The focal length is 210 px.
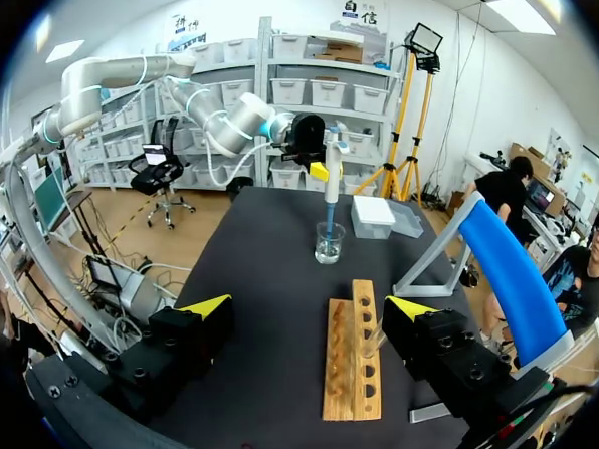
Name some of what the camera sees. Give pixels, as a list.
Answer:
- rack (353, 363)

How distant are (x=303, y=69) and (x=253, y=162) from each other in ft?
3.594

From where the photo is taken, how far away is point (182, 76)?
0.504m

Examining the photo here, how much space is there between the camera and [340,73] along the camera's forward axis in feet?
5.597

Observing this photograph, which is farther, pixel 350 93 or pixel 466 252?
pixel 350 93

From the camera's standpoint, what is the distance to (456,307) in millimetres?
375

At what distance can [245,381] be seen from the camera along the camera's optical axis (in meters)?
0.273

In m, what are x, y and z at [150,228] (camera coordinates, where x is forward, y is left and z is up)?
(1.720, 1.476, -0.039)

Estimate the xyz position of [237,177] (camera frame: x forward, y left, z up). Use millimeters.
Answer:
(2019, 618, 469)

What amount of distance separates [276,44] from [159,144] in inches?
50.30

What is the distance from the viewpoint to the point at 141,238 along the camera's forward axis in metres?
1.598

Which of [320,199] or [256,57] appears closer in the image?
[320,199]

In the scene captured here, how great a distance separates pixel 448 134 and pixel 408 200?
998mm

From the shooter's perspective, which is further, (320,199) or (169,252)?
(169,252)

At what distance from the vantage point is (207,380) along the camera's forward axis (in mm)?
263

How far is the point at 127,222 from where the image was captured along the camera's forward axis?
177.7cm

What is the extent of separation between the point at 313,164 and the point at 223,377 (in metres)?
0.414

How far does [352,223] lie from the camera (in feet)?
2.078
